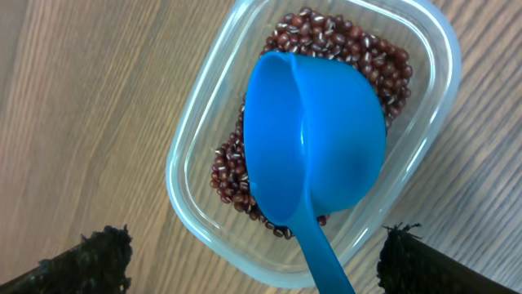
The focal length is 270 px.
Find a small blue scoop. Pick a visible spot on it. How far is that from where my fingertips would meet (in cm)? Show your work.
Where the fingertips would meet: pixel (258, 242), depth: about 9.5 cm
Small blue scoop: pixel (314, 127), depth: about 10.5 cm
Forward = object depth - fingertip depth = 10.5 - 9.5 = 1.0 cm
Right of the fingertips: about 2.2 cm
Down from the fingertips: about -4.2 cm
Straight-line distance = sqrt(forward^2 + right^2 + down^2) = sqrt(1.0^2 + 2.2^2 + (-4.2)^2) = 4.8 cm
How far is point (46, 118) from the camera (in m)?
0.292
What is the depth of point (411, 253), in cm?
7.9
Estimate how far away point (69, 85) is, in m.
0.278
